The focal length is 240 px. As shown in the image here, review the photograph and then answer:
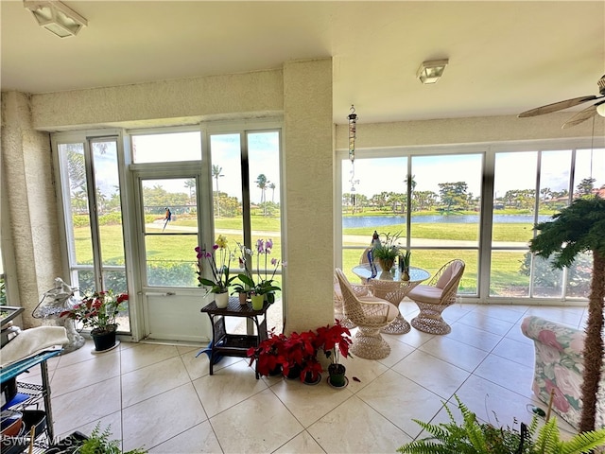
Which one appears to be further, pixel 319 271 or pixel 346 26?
pixel 319 271

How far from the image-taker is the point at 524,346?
2.59 meters

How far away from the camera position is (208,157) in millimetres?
2518

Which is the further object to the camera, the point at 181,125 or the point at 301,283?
the point at 181,125

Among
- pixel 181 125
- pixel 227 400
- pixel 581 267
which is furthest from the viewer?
pixel 581 267

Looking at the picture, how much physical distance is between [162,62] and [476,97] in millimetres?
3270

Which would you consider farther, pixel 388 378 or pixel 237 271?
pixel 237 271

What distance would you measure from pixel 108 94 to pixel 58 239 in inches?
68.6

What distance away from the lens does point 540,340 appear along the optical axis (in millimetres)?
1806

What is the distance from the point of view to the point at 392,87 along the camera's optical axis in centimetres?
246

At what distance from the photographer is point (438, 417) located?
1.72 m

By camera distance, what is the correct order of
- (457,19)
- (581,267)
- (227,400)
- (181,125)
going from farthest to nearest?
(581,267) > (181,125) > (227,400) > (457,19)

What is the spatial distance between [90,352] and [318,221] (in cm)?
284

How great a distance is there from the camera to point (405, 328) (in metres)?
2.98

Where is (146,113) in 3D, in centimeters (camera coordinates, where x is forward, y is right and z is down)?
(231, -151, -109)

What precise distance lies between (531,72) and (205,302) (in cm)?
393

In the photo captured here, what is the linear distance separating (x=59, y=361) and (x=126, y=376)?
87 centimetres

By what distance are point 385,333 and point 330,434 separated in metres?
1.59

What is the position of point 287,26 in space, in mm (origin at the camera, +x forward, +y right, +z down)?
(1570, -97, -1325)

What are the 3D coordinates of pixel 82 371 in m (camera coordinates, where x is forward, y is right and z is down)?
(2.27, -2.09, 1.37)

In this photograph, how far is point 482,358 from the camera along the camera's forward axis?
2.39 metres

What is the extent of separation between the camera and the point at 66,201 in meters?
2.72

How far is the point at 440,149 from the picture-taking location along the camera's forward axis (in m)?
3.70
